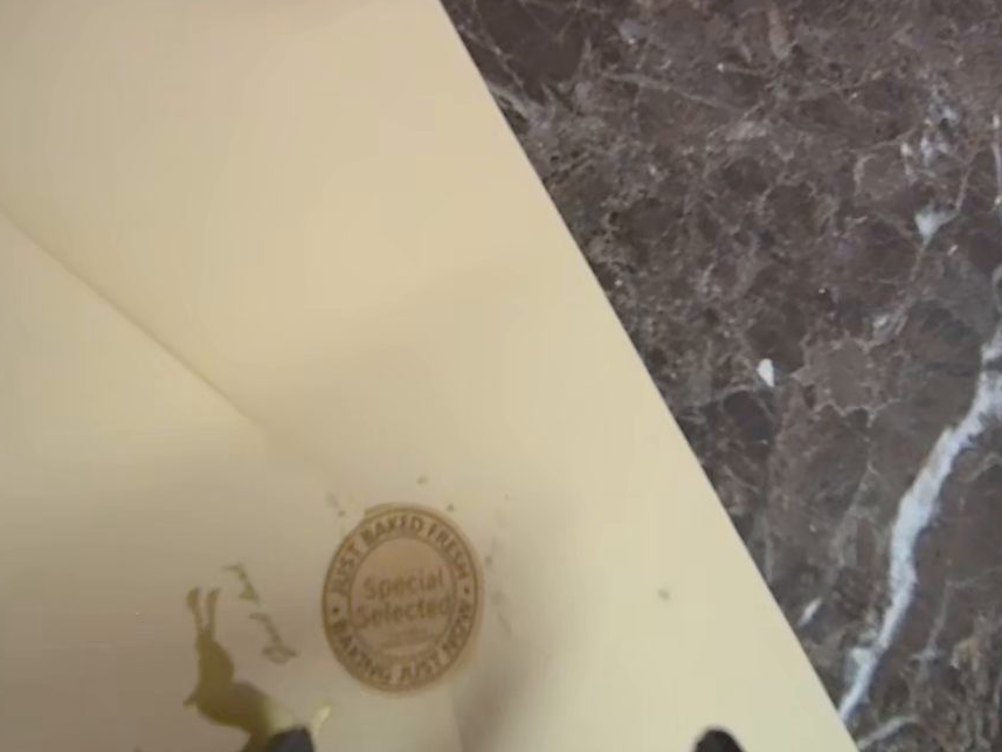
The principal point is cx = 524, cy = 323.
Prompt: so where's the envelope relative to the camera? x, y, z please, in cm, axes x right, y down, z forward.
Response: (-6.0, -1.9, 10.7)

Prompt: What are the coordinates, in cm, of the round gold seal in a camera-centered frame with axes x right, y down, z forward?
Response: (-1.5, 3.8, 11.4)

